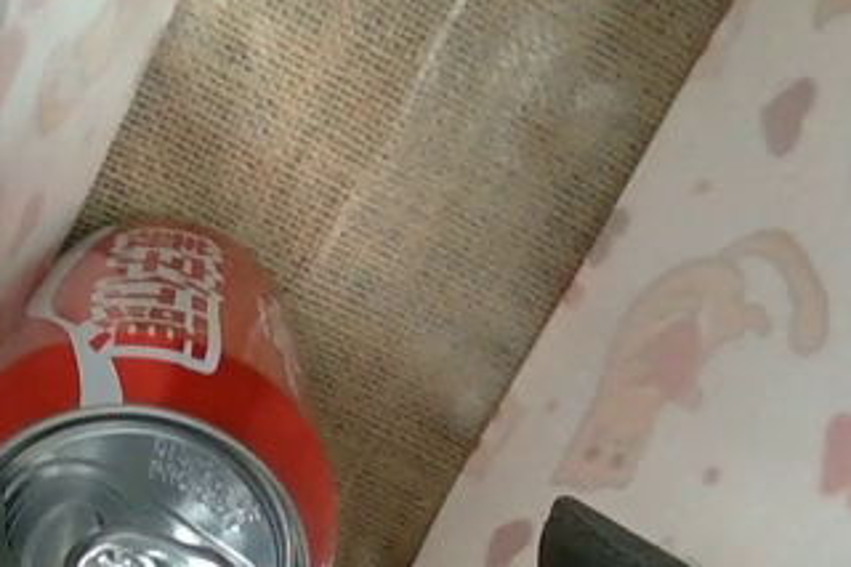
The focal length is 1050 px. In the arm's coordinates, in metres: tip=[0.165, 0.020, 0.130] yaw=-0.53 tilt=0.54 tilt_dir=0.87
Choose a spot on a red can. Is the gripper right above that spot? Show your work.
Red can: pixel (142, 421)
Going straight down, the gripper lands at: (265, 509)
Error right in the image ≈ -0.017 m
Error up in the image ≈ 0.015 m
Image right, in the arm's axes = (cos(yaw), sin(yaw)) = (cos(-0.53), sin(-0.53)) = (0.863, -0.506)
Image up, in the arm's axes = (-sin(yaw), cos(yaw)) = (0.506, 0.863)
Move = error right × image right + error up × image up = -0.017 × (0.863, -0.506) + 0.015 × (0.506, 0.863) = (-0.007, 0.022) m
New position = tip + move = (0.165, 0.020) + (-0.007, 0.022) = (0.158, 0.042) m
Distance to move = √((-0.007)² + 0.022²) = 0.023 m
Lined up (within 0.02 m)? 0.023 ≥ 0.02, so no
